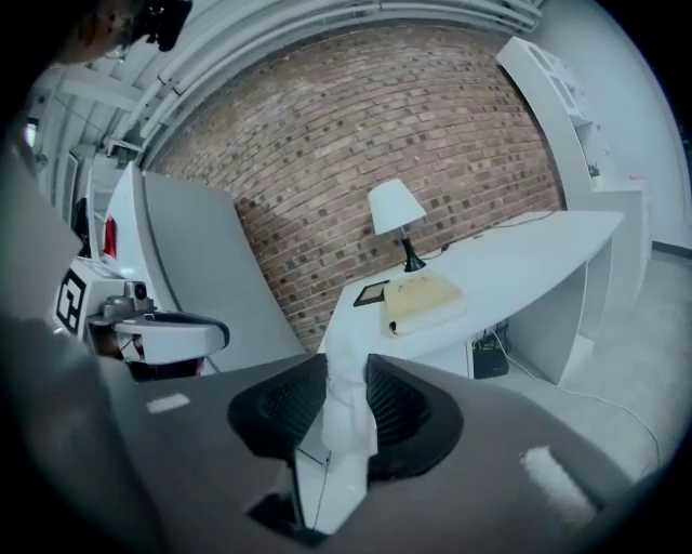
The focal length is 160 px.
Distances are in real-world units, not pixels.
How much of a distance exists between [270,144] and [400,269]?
968 mm

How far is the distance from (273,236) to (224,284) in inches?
14.99

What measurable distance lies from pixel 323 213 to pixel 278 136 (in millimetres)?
530

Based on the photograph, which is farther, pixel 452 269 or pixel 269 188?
pixel 269 188

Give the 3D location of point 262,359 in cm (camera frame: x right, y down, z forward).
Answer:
(-36.8, 35.9, 60.1)

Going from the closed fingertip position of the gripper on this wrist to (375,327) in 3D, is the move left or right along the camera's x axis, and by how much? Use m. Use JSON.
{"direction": "right", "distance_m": 0.071}

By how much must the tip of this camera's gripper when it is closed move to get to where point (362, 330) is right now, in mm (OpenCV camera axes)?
(41, 82, 278)

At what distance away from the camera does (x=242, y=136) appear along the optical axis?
2.307 feet

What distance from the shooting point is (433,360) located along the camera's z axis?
324mm

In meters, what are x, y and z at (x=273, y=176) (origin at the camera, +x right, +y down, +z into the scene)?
(-0.409, -0.530, 0.759)

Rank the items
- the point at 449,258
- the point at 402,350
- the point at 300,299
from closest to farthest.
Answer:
the point at 402,350 < the point at 449,258 < the point at 300,299

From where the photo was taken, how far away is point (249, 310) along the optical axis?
647mm

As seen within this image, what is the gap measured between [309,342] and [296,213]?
0.768m

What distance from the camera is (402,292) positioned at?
0.385 metres

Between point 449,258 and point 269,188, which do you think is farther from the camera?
point 269,188

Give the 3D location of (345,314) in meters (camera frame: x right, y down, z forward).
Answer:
(-0.011, 0.127, 0.520)

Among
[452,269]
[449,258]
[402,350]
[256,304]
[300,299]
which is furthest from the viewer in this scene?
[300,299]

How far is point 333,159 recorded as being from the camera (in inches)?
28.31

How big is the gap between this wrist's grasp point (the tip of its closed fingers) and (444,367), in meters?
0.364

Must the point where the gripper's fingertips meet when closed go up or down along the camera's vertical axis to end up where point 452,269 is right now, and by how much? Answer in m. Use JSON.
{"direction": "up", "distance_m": 0.070}

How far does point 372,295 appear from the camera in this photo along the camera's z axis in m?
0.542

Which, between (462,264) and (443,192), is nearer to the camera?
(462,264)

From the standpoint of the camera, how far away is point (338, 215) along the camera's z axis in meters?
0.786

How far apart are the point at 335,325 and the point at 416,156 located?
0.861 meters

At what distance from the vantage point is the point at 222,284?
0.548 meters

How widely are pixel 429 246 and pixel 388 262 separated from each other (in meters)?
0.230

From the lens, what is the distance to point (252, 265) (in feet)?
2.518
